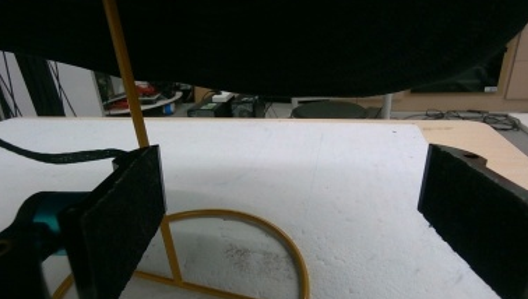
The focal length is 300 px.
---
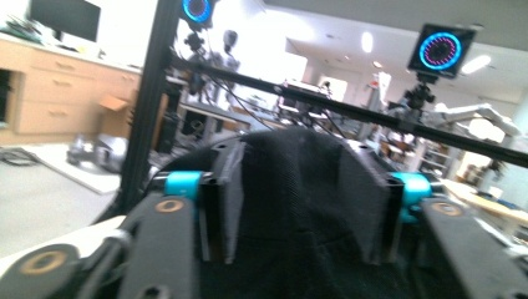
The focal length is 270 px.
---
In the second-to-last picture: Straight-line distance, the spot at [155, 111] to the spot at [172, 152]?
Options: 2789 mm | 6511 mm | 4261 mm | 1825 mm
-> 2789 mm
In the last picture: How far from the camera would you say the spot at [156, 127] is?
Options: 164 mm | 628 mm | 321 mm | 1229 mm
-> 1229 mm
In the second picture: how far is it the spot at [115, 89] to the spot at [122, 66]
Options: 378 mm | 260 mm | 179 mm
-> 260 mm
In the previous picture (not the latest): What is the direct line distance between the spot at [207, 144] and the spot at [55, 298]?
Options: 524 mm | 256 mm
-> 256 mm
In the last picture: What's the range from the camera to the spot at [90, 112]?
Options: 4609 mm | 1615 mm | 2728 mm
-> 2728 mm
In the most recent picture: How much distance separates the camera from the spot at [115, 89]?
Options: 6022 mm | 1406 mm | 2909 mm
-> 2909 mm
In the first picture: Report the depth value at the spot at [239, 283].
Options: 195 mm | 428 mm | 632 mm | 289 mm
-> 195 mm
